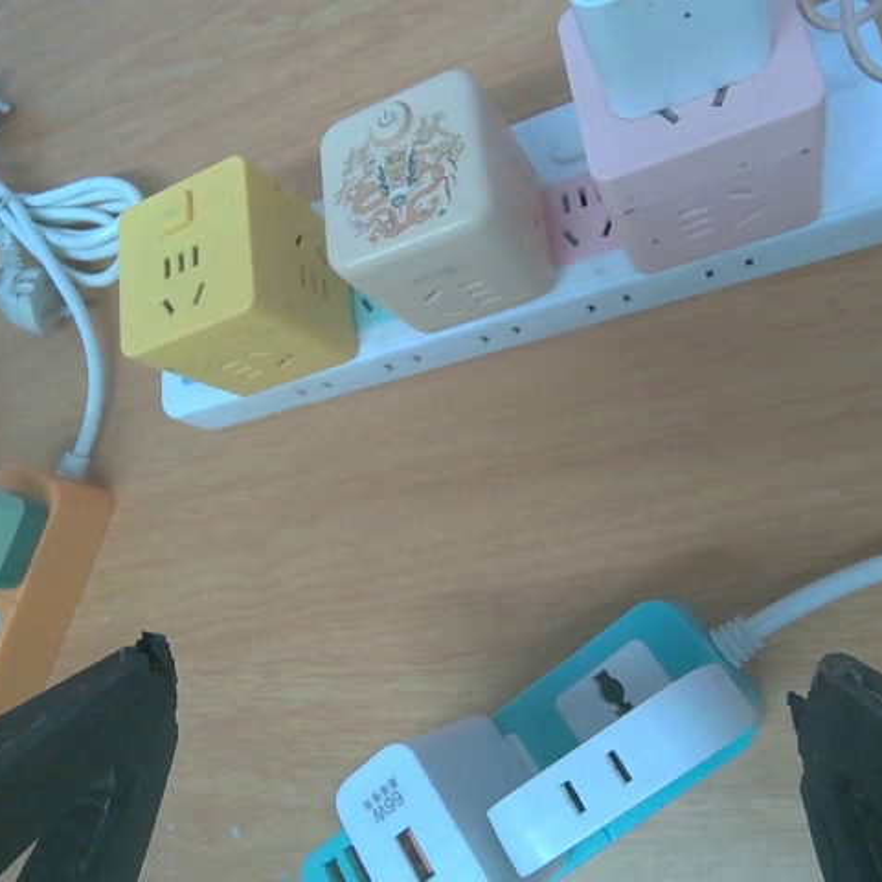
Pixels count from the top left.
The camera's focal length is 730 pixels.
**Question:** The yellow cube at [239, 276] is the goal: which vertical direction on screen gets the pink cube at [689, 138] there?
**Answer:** Down.

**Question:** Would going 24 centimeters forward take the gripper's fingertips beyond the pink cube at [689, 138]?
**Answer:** Yes.

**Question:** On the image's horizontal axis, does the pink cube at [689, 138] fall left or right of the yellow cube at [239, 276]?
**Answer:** Right.

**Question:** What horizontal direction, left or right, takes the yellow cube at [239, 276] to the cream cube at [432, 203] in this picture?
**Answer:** Right.

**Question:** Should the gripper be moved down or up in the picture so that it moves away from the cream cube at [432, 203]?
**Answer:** Down.

